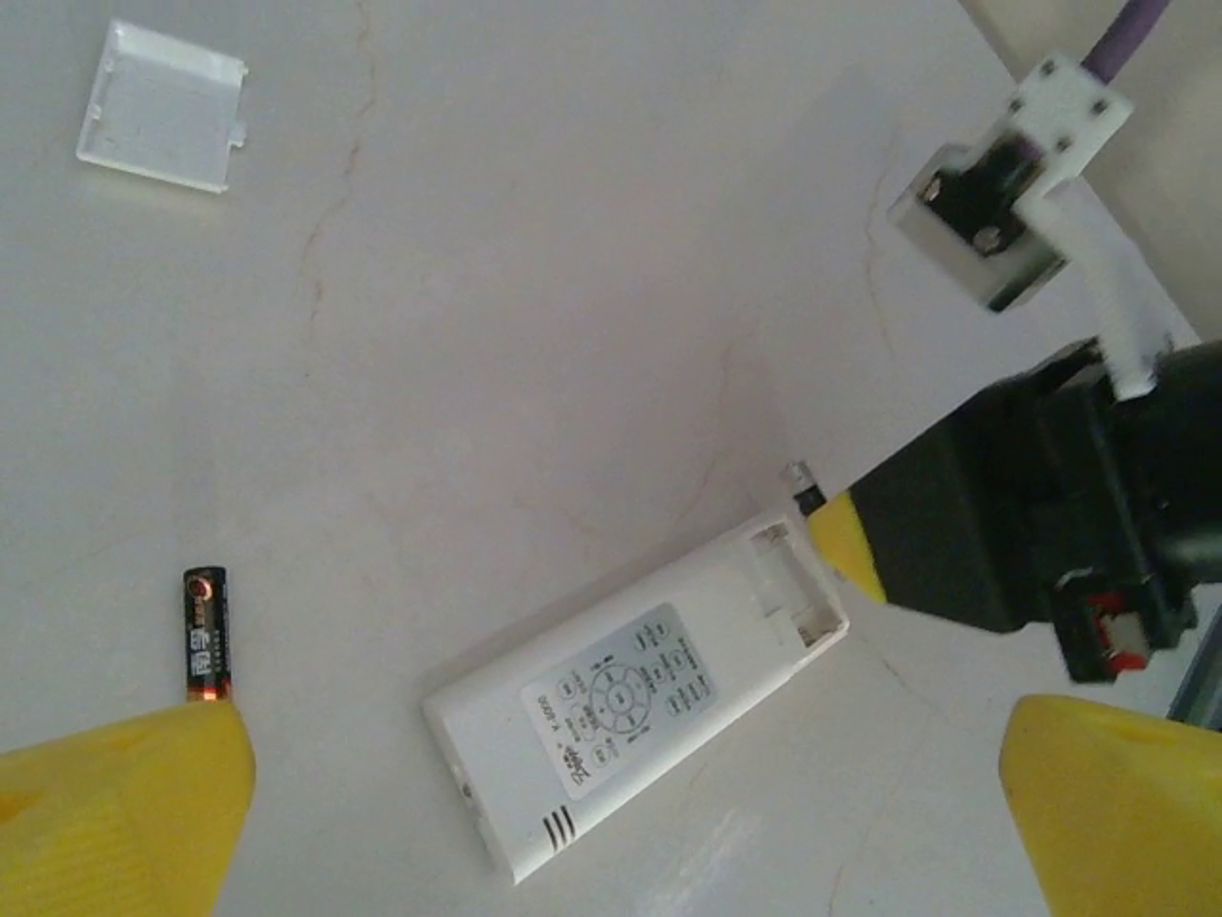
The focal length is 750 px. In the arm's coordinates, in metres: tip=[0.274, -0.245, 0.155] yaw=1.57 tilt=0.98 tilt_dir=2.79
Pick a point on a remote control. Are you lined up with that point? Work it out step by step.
Remote control: pixel (631, 698)
Spot straight below the gripper: (397, 779)
Error right in the picture ≈ 0.064 m
Error up in the picture ≈ 0.023 m
Picture right, in the arm's axes = (cos(yaw), sin(yaw)) = (cos(1.57), sin(1.57)) = (0.001, 1.000)
Picture up, in the arm's axes = (-sin(yaw), cos(yaw)) = (-1.000, 0.001)
Move = error right · picture right + error up · picture up = 0.064 · (0.001, 1.000) + 0.023 · (-1.000, 0.001) = (-0.023, 0.064) m
Goal = tip + move = (0.274, -0.245) + (-0.023, 0.064) = (0.251, -0.181) m
Length of the move = √((-0.023)² + 0.064²) = 0.068 m
Lined up (within 0.02 m)? 0.068 ≥ 0.02, so no
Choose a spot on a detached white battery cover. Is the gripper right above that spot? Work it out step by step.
Detached white battery cover: pixel (163, 130)
Spot straight below the gripper: (397, 779)
Error right in the picture ≈ -0.099 m
Error up in the picture ≈ 0.193 m
Picture right, in the arm's axes = (cos(yaw), sin(yaw)) = (cos(1.57), sin(1.57)) = (0.001, 1.000)
Picture up, in the arm's axes = (-sin(yaw), cos(yaw)) = (-1.000, 0.001)
Move = error right · picture right + error up · picture up = -0.099 · (0.001, 1.000) + 0.193 · (-1.000, 0.001) = (-0.193, -0.099) m
Goal = tip + move = (0.274, -0.245) + (-0.193, -0.099) = (0.081, -0.344) m
Length of the move = √((-0.193)² + (-0.099)²) = 0.217 m
Lined up (within 0.02 m)? 0.217 ≥ 0.02, so no
